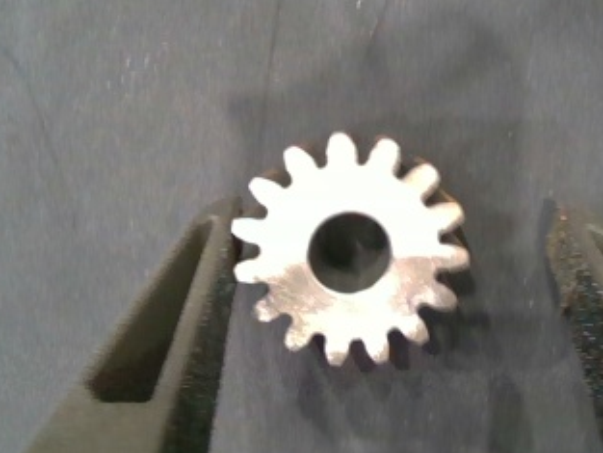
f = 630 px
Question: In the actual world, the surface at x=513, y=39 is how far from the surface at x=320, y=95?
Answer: 4.2 cm.

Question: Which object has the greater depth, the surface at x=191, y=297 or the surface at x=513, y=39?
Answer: The surface at x=513, y=39.

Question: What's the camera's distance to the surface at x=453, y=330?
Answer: 13.9 cm.

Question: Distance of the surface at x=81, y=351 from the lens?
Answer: 14.7 cm.

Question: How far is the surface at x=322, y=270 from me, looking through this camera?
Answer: 12.7 cm.

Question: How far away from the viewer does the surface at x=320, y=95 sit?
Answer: 13.3 cm.

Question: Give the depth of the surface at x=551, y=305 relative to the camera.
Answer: 13.6 cm.

